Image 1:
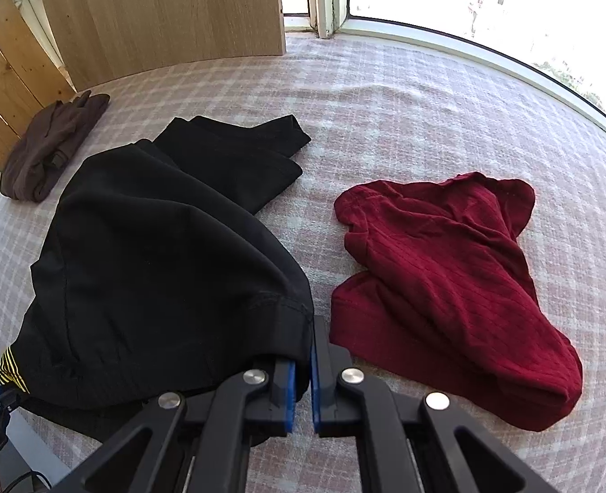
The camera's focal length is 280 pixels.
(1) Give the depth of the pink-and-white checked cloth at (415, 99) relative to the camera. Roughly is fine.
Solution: 276 mm
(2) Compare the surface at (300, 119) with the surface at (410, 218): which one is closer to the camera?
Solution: the surface at (410, 218)
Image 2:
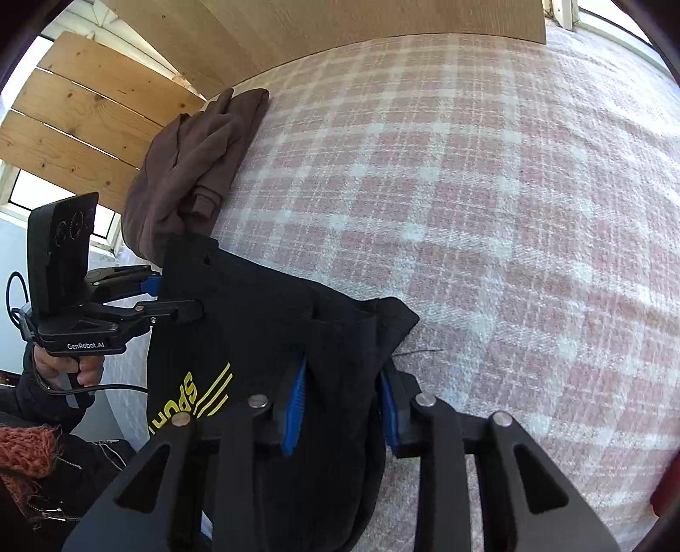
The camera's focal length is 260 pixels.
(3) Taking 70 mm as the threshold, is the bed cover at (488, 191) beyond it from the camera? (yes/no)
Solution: yes
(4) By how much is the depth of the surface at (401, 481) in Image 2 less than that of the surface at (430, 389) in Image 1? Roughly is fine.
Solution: 52 mm
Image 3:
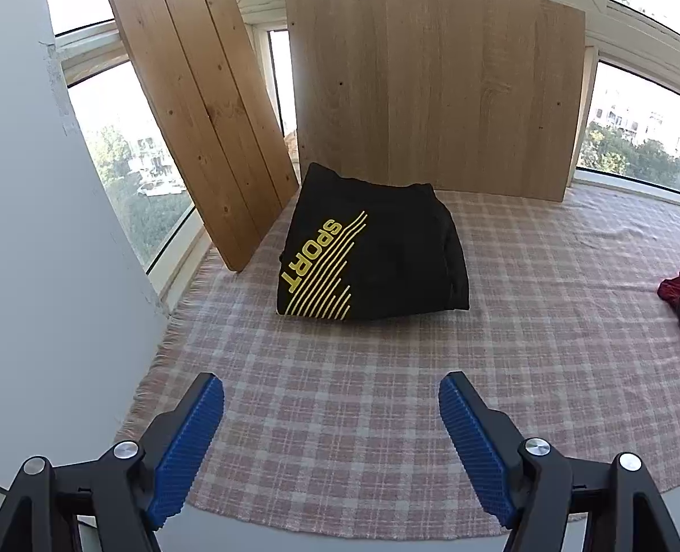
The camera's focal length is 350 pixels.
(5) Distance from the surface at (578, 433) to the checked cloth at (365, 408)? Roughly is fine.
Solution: 251 mm
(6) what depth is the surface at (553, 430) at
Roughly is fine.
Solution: 312 mm
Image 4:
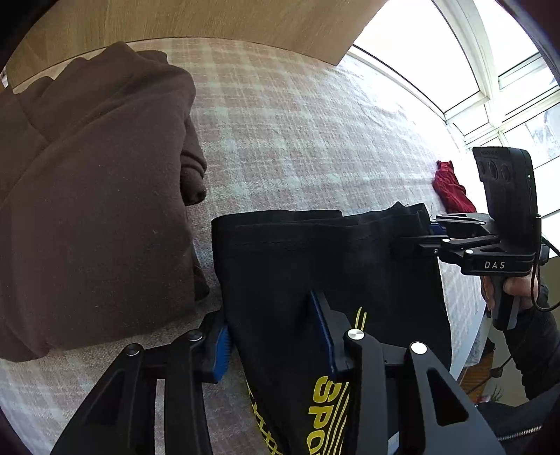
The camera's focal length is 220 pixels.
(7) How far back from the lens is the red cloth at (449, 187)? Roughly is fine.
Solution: 316 mm
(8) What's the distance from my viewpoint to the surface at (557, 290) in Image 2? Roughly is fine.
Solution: 93 mm
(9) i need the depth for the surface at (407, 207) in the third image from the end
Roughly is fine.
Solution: 138 mm
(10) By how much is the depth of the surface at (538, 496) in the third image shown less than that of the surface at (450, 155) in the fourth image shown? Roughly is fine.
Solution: 440 mm
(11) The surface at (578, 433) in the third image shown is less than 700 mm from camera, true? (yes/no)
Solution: yes
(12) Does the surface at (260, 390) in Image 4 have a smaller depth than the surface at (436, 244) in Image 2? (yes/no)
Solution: yes
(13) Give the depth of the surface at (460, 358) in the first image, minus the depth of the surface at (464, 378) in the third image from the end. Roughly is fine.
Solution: 36 mm
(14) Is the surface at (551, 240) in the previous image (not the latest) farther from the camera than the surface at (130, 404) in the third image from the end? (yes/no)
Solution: yes
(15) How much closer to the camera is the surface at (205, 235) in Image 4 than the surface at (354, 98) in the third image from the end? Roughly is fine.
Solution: 56 mm
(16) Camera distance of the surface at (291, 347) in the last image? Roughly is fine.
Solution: 112 mm
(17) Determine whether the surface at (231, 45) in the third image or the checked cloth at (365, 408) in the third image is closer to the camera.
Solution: the checked cloth at (365, 408) in the third image
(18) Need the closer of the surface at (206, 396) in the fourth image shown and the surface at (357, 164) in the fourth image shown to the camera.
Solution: the surface at (206, 396) in the fourth image shown
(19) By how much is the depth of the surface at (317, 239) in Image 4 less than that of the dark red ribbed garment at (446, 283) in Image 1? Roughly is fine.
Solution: 20 mm
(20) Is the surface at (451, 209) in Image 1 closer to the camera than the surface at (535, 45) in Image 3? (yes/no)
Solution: yes
